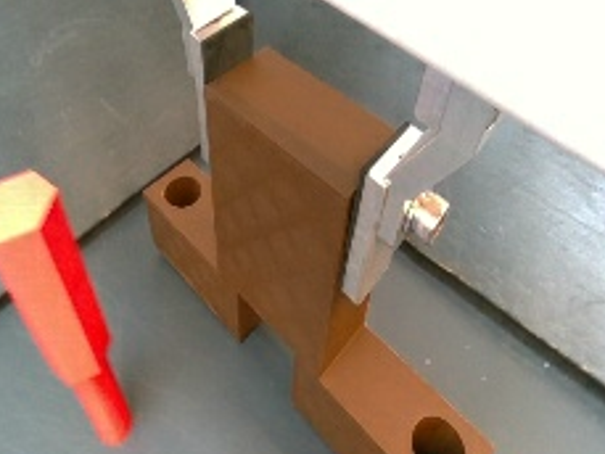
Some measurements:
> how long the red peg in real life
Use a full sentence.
The true length of the red peg, not its pixel size, is 98 mm.
